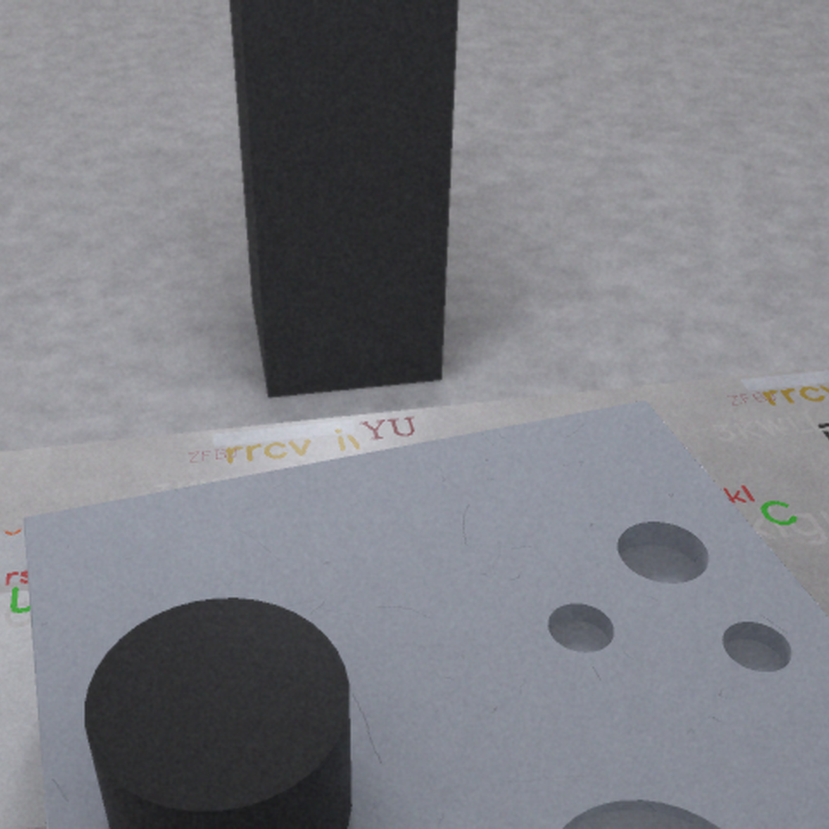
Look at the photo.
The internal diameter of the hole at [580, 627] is 1.6 cm.
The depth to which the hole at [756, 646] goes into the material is 0.6 cm.
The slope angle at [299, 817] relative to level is 90 deg.
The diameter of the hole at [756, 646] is 1.5 cm.
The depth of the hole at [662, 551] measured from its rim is 0.8 cm.
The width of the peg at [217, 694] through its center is 5.0 cm.
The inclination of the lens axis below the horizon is 37 deg.
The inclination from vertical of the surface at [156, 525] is 90 deg.
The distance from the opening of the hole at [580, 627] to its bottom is 0.6 cm.
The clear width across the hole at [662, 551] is 2.3 cm.
